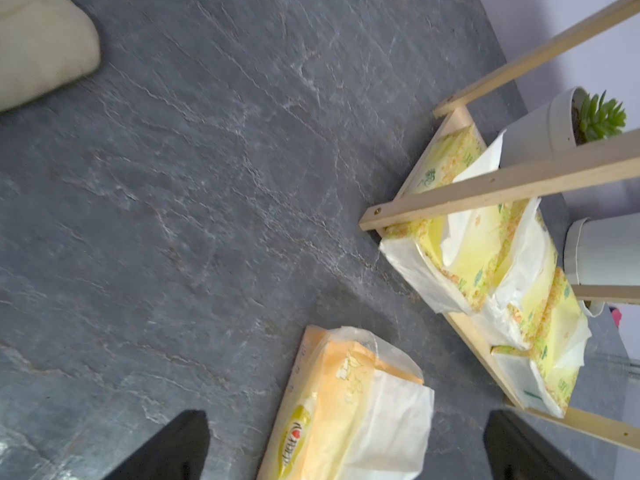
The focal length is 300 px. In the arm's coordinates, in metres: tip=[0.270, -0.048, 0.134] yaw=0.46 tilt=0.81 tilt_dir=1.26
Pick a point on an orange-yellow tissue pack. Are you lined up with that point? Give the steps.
Orange-yellow tissue pack: pixel (344, 454)
Where the gripper would land if lowered straight down: (229, 353)
Offset right in the image ≈ 0.056 m
Offset up in the image ≈ -0.054 m
Image right, in the arm's axes = (cos(yaw), sin(yaw)) = (cos(0.46), sin(0.46)) = (0.896, 0.444)
Image up, in the arm's axes = (-sin(yaw), cos(yaw)) = (-0.444, 0.896)
Move = offset right * image right + offset up * image up = 0.056 * (0.896, 0.444) + (-0.054) * (-0.444, 0.896) = (0.074, -0.024) m
New position = tip + move = (0.270, -0.048) + (0.074, -0.024) = (0.344, -0.072) m
Length of the move = sqrt(0.074^2 + (-0.024)^2) = 0.078 m
Lined up (within 0.02 m)? 0.078 >= 0.02, so no
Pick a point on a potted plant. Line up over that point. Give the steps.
Potted plant: pixel (576, 119)
Where the gripper would land if lowered straight down: (229, 353)
Offset right in the image ≈ 0.362 m
Offset up in the image ≈ 0.221 m
Image right, in the arm's axes = (cos(yaw), sin(yaw)) = (cos(0.46), sin(0.46)) = (0.896, 0.444)
Image up, in the arm's axes = (-sin(yaw), cos(yaw)) = (-0.444, 0.896)
Move = offset right * image right + offset up * image up = 0.362 * (0.896, 0.444) + 0.221 * (-0.444, 0.896) = (0.226, 0.359) m
New position = tip + move = (0.270, -0.048) + (0.226, 0.359) = (0.496, 0.311) m
Length of the move = sqrt(0.226^2 + 0.359^2) = 0.424 m
Lined up before the move (within 0.02 m)? 0.424 >= 0.02, so no
